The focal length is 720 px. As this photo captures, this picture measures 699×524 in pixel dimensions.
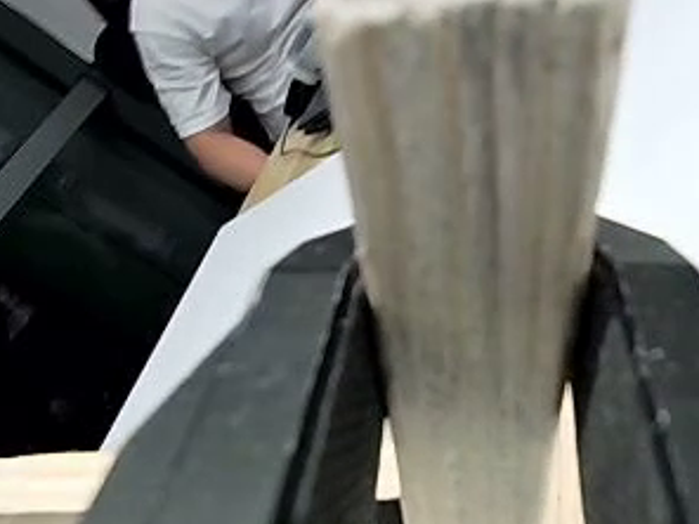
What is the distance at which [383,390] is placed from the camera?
0.295 feet

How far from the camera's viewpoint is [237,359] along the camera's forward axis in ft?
0.234

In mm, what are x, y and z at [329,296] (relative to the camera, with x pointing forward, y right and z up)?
(78, -2, -4)

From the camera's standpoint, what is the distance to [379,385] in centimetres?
9.0

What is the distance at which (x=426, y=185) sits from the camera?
0.227 ft

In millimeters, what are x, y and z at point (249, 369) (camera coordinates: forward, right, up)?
(70, -9, -10)

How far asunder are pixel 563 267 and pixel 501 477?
1.41 inches

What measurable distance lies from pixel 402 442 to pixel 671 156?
0.299 metres

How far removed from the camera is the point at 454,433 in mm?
92

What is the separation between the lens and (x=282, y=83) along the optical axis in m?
1.483

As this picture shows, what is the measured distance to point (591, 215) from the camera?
7.1cm

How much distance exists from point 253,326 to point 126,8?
1.603 metres

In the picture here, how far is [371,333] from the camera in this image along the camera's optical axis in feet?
0.277

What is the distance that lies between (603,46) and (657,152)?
0.325 metres

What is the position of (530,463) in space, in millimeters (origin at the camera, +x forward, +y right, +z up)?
(95, 24, -27)

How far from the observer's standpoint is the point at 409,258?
0.075m

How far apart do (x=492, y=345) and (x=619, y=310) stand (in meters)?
0.016
